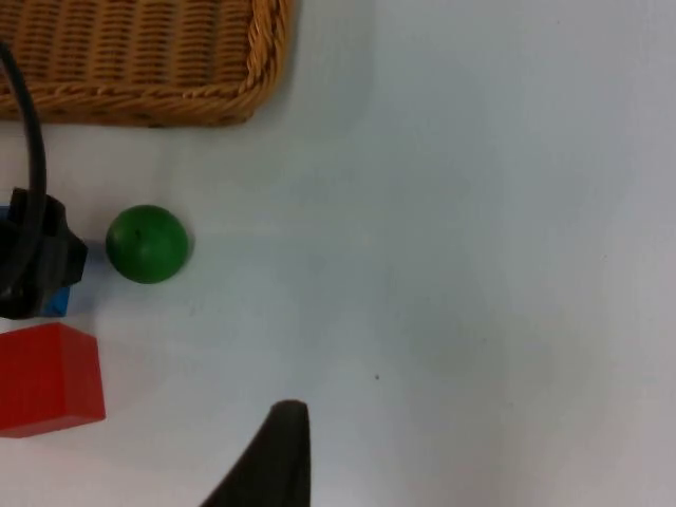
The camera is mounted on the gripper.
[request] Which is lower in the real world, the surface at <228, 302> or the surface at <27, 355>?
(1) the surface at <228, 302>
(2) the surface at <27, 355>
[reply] (1)
